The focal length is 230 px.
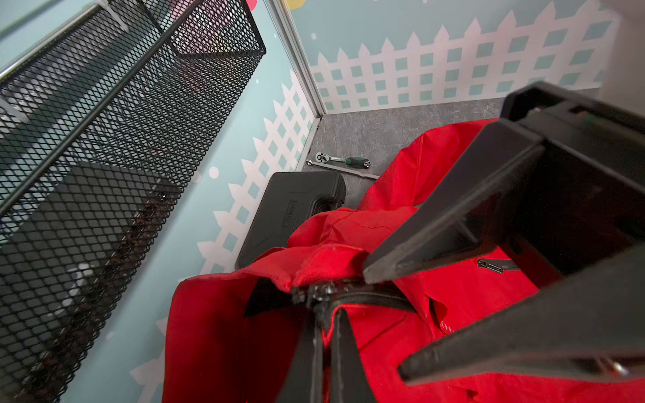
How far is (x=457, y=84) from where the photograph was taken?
585 mm

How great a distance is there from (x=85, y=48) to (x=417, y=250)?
0.366 m

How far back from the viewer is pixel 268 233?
49.2 cm

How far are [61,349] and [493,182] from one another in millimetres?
242

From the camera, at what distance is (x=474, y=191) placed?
0.084 m

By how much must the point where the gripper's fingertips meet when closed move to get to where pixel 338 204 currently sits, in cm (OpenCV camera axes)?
(2.8, -3.2, 40.3)

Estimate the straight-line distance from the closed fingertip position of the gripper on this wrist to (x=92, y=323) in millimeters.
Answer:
163

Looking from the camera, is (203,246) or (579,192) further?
(203,246)

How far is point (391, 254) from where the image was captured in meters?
0.093

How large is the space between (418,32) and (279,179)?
17.92 inches

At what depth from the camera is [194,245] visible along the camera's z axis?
40.4 cm

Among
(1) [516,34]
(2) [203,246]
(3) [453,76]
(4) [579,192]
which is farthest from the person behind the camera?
(3) [453,76]

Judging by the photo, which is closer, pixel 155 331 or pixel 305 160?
pixel 155 331

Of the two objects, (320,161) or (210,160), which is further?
(320,161)

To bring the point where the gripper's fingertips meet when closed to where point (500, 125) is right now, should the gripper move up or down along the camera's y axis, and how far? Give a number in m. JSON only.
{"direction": "up", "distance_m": 0.077}

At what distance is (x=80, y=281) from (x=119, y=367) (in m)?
0.270

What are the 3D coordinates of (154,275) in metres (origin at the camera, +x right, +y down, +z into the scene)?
(-0.263, 0.115, 0.346)

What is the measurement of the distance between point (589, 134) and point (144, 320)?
48.1 cm

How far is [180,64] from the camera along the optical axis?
31.0 cm

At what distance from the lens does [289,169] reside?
2.149ft

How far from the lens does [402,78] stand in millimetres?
612

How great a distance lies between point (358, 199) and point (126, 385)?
477mm

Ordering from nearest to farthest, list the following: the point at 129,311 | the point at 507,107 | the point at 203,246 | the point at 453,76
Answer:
the point at 507,107 < the point at 129,311 < the point at 203,246 < the point at 453,76

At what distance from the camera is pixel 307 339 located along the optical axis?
0.076 m

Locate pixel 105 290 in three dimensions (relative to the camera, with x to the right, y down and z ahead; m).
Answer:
(-0.149, 0.060, 0.152)

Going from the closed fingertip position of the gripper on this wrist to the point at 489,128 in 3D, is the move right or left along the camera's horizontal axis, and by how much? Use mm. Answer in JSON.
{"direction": "right", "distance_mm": 66}

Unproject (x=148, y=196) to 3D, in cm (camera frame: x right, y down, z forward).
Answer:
(-13.8, 0.1, 17.6)
